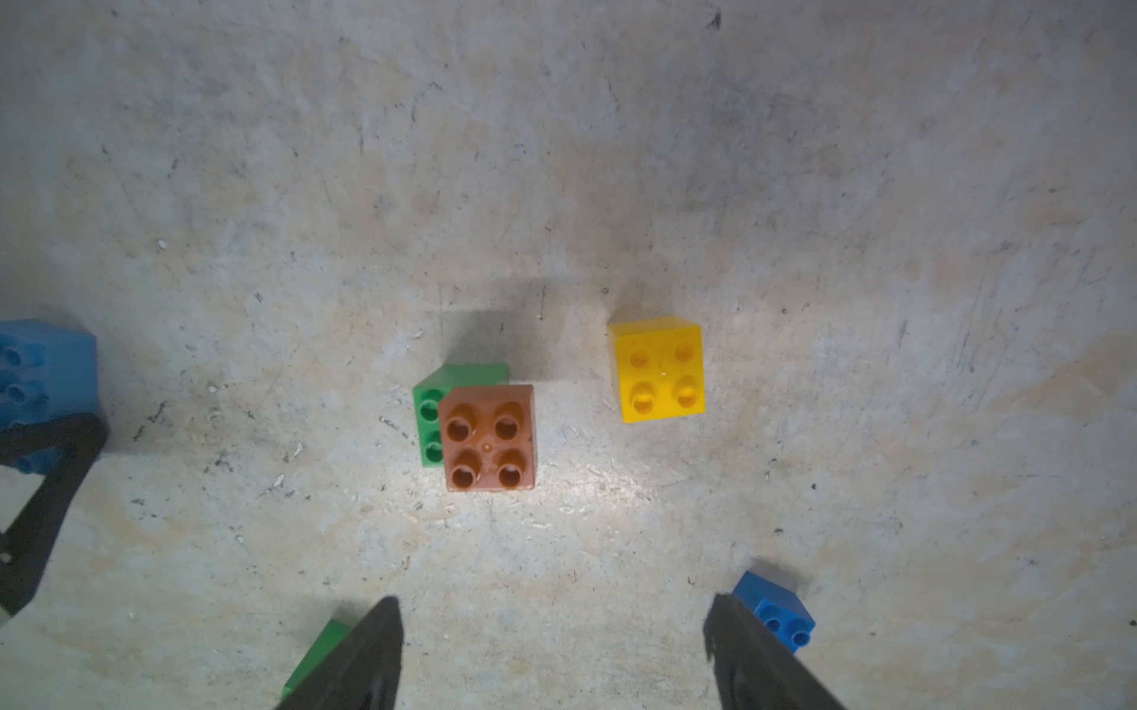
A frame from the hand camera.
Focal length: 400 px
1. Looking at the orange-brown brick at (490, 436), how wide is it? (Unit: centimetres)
Close to 3.1 cm.
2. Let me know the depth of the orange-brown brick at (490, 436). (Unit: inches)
It's about 5.4 in away.
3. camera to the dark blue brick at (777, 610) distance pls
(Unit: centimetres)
Estimated at 19.6 cm.
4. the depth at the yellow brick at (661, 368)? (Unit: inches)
It's about 5.9 in away.
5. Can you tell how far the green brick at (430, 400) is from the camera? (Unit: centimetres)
Somewhere near 15.0 cm.
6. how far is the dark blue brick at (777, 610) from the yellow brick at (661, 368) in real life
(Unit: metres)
They're about 0.139 m apart.
